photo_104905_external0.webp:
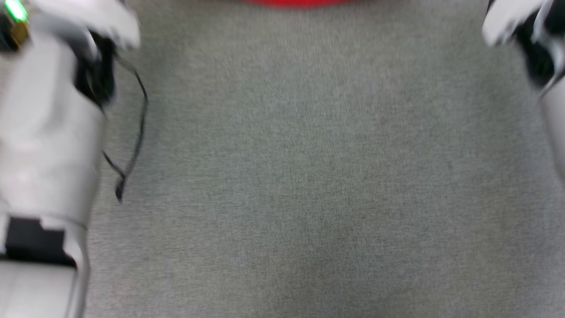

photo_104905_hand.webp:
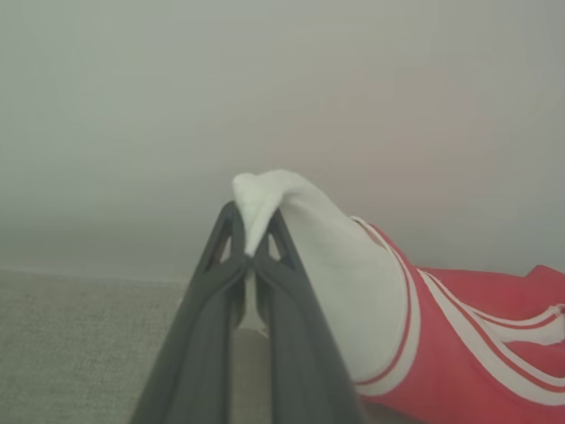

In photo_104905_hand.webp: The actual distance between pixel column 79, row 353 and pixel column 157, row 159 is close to 206 mm.
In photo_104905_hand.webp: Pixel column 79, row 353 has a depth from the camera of 202 mm.
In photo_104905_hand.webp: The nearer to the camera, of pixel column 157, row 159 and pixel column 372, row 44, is pixel column 372, row 44.
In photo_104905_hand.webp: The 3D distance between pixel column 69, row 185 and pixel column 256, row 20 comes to 246 mm.
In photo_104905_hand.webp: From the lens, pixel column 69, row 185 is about 372 mm away.
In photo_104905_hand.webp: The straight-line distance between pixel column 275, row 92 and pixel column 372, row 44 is 92 mm.
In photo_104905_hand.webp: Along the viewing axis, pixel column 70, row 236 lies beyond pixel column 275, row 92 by 70 mm.
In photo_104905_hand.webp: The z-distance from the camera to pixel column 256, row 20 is 293 mm.
